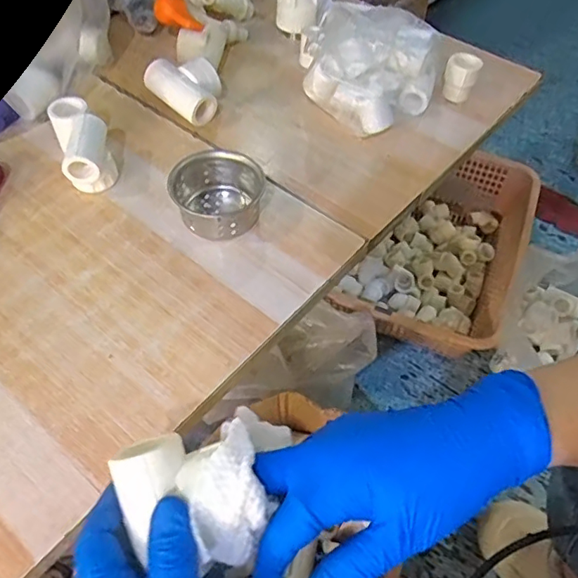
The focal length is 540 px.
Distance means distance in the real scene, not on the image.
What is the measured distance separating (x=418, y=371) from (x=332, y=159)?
0.50 meters

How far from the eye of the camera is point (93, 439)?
335mm

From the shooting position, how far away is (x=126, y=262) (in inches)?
16.52

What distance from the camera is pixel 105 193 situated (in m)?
0.46

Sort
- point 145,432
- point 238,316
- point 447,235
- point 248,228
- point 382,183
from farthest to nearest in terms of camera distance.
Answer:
point 447,235 > point 382,183 > point 248,228 > point 238,316 > point 145,432

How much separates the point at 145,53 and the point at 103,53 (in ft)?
0.19

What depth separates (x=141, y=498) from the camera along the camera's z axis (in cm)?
24.8

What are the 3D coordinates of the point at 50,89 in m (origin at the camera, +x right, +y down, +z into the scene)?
(-0.231, -0.193, 0.518)

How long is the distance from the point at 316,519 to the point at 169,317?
0.649ft

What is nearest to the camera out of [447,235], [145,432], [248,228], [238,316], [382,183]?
[145,432]

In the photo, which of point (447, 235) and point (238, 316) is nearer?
point (238, 316)

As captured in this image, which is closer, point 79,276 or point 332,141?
point 79,276

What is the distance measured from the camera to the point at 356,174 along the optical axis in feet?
1.63

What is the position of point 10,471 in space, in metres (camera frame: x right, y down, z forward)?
(-0.168, 0.110, 0.323)

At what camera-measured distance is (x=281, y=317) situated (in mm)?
395

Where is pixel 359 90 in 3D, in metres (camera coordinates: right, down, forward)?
(0.067, -0.187, 0.505)

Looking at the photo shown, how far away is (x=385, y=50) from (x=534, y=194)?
66.9 centimetres

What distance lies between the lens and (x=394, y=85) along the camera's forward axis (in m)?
0.53

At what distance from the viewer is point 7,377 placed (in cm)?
35.9

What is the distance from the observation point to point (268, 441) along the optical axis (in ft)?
0.98

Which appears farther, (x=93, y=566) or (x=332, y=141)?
(x=332, y=141)

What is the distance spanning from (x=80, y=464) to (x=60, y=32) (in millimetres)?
409

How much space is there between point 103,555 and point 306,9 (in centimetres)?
56.9
